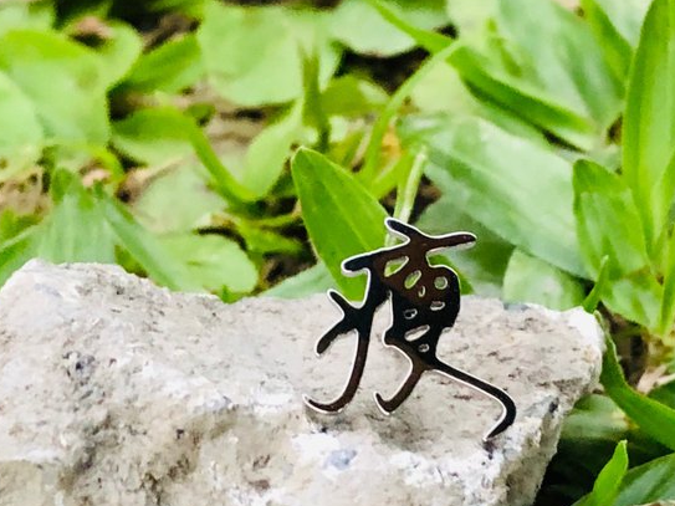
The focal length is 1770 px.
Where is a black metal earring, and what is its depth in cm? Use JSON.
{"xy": [409, 316], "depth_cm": 16.6}
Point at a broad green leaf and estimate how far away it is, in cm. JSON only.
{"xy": [656, 113], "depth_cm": 20.1}
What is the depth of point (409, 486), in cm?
15.9
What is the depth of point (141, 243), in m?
0.204
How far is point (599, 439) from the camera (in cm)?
18.3
